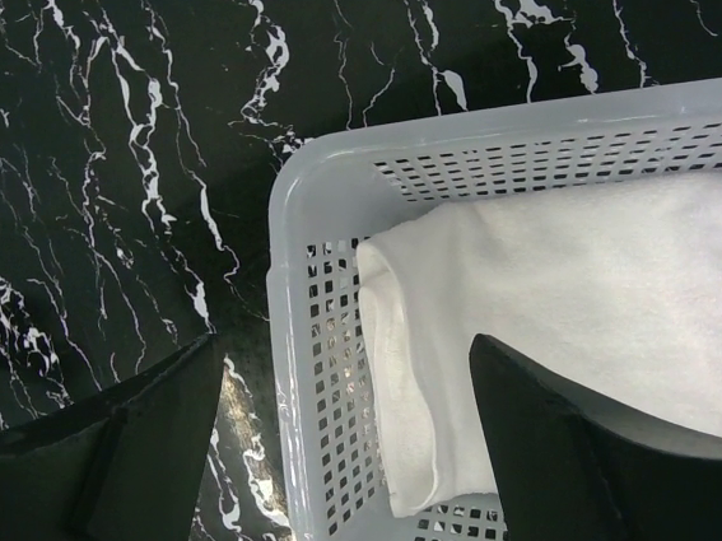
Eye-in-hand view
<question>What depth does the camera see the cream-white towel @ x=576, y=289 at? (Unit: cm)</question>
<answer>28.0</answer>
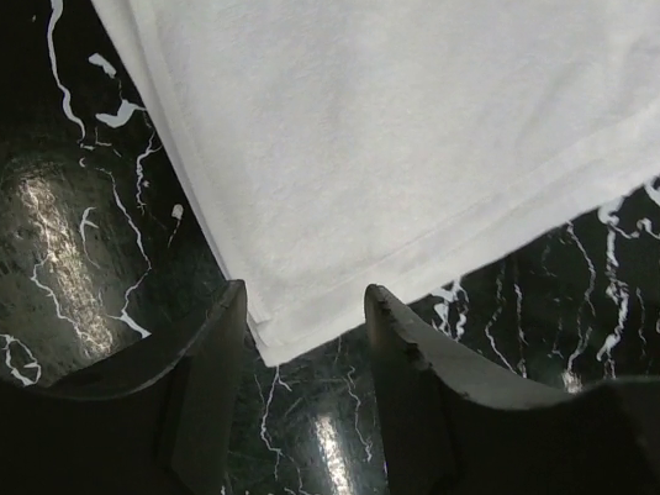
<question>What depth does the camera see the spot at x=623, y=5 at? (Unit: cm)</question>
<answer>27.1</answer>
